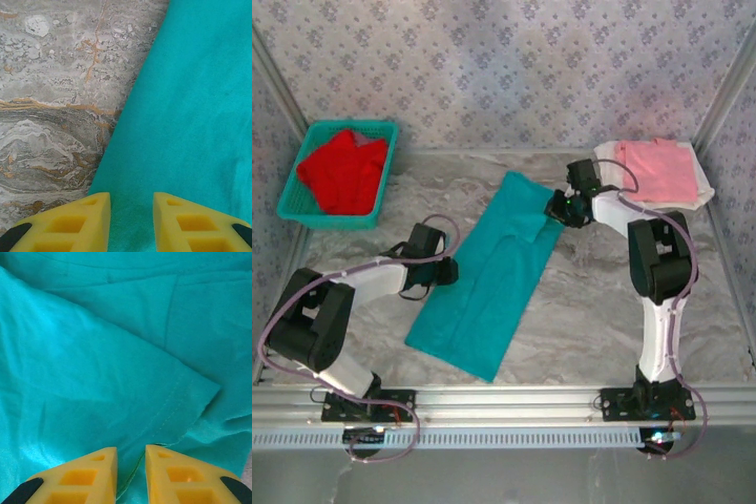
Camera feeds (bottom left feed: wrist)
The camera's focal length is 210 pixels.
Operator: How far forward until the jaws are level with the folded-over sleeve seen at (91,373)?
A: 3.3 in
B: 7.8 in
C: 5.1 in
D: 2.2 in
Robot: D
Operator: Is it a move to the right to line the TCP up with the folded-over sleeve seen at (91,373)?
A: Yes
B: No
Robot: B
